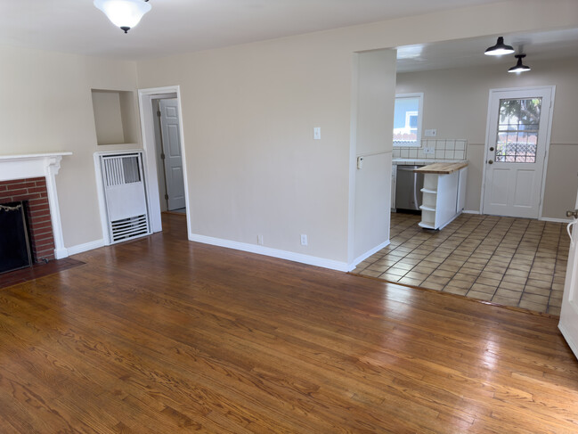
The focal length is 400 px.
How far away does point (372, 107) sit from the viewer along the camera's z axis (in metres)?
4.10

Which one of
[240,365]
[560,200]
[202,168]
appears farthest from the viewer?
[560,200]

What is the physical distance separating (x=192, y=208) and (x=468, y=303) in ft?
11.4

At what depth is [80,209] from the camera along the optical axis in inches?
188

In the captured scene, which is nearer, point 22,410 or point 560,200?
point 22,410

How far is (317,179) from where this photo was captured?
405 cm

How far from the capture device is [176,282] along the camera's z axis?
3847 millimetres

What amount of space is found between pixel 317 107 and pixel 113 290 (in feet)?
8.53

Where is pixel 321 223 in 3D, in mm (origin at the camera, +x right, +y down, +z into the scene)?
(333, 65, 4125)

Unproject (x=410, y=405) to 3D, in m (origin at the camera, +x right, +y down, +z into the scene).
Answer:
(0.64, 0.99, 2.09)

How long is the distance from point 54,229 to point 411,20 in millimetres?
4270

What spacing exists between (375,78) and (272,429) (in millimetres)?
3402

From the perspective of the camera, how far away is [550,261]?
13.7 feet

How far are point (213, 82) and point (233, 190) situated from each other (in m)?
1.27

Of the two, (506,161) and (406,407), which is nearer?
(406,407)

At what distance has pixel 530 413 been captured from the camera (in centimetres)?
201

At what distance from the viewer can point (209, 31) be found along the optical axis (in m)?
3.62

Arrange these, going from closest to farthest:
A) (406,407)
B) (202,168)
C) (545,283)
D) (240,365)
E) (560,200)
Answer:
(406,407)
(240,365)
(545,283)
(202,168)
(560,200)

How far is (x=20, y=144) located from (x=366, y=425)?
432 centimetres

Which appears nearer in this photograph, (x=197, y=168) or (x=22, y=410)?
(x=22, y=410)

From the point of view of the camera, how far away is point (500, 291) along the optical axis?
3.45m

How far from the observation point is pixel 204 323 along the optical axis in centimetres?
300

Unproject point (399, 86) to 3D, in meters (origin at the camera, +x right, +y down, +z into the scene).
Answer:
(1.93, -2.27, 6.93)
